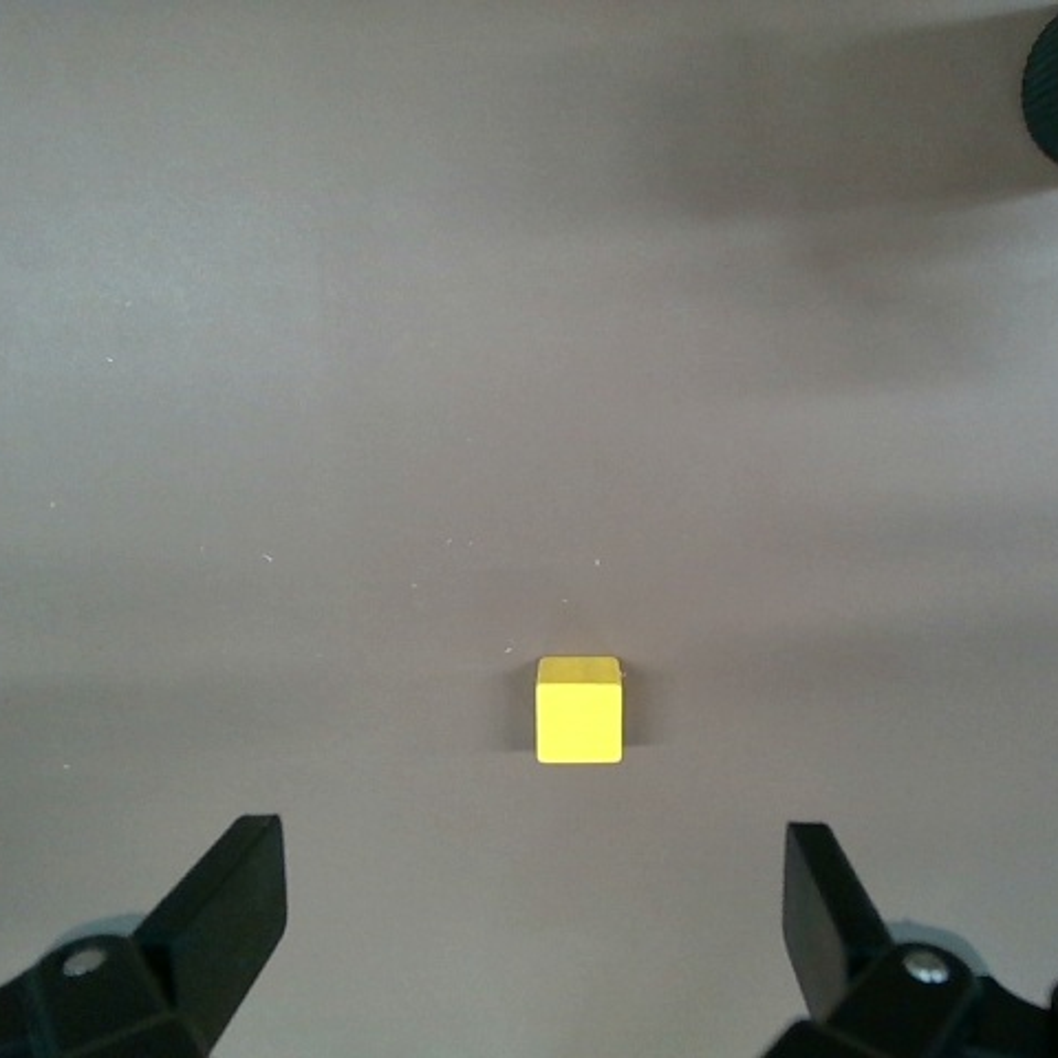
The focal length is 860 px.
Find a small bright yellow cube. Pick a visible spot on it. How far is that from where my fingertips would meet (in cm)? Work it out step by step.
Where the fingertips would meet: pixel (542, 843), depth ~ 16.4 cm
Small bright yellow cube: pixel (576, 688), depth ~ 49.0 cm
Forward = object depth - fingertip depth = 49.0 - 16.4 = 32.6 cm
Right of the fingertips ~ -0.2 cm
Down from the fingertips ~ 3.0 cm
Distance = sqrt(forward**2 + right**2 + down**2) = sqrt(32.6**2 + (-0.2)**2 + 3.0**2) = 32.7 cm
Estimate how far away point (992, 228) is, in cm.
49.0
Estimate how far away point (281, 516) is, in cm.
51.3
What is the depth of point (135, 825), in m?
0.551
